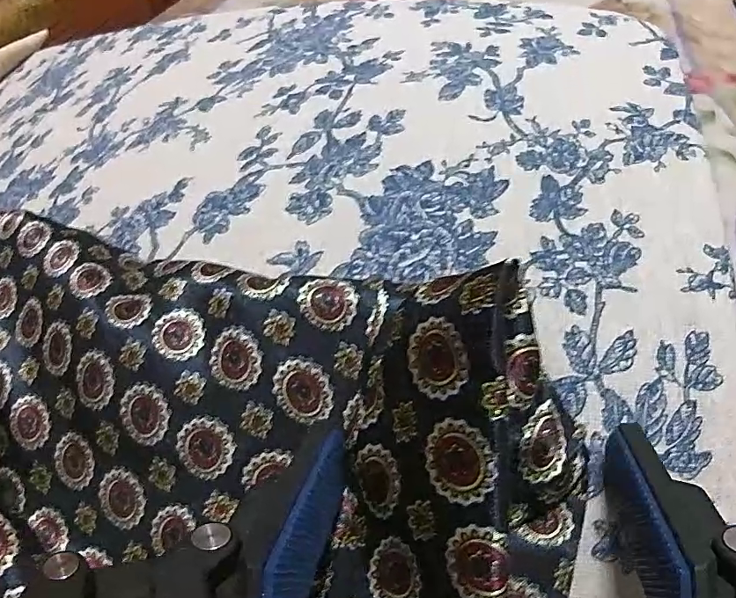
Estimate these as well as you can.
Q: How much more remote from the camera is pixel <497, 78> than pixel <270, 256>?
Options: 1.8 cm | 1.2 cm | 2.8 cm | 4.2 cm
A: 4.2 cm
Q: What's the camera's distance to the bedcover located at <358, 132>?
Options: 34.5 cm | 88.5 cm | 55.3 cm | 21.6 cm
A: 21.6 cm
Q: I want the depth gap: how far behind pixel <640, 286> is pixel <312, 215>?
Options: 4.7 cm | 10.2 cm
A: 4.7 cm
